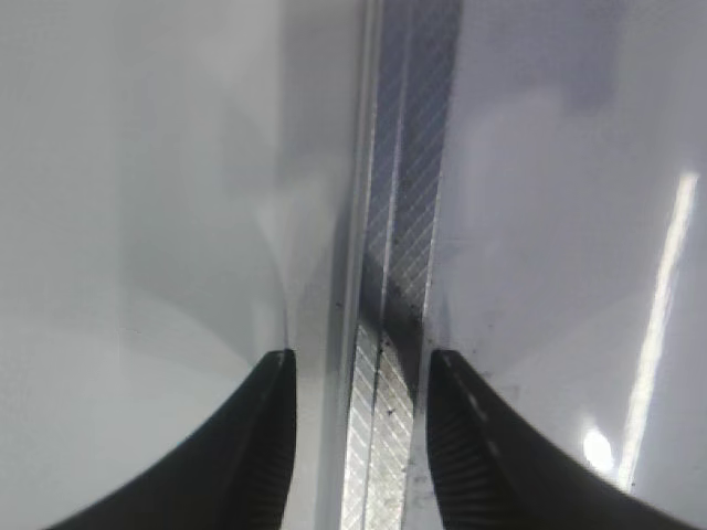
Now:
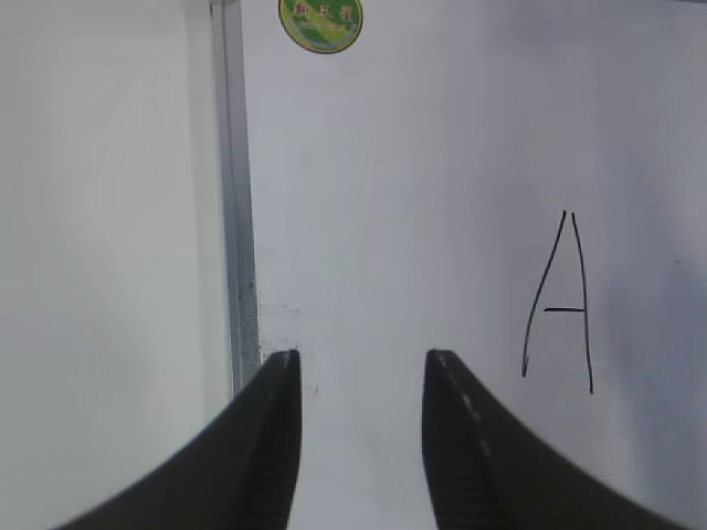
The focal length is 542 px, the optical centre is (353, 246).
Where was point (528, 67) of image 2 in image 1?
out of view
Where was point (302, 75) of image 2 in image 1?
out of view
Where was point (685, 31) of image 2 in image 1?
out of view
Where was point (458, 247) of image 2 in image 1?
out of view
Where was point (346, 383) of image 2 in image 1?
hidden
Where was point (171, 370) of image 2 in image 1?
hidden
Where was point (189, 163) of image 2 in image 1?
out of view
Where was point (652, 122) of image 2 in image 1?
out of view
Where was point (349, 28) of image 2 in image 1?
out of view
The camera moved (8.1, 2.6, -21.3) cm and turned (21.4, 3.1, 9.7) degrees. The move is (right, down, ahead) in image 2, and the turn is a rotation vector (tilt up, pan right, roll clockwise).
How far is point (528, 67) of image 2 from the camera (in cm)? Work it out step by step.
Match in image 1: out of view, so can't triangulate
Depth ≈ 40.3 cm
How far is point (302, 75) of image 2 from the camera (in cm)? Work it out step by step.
Match in image 1: out of view, so can't triangulate
Depth ≈ 35.8 cm
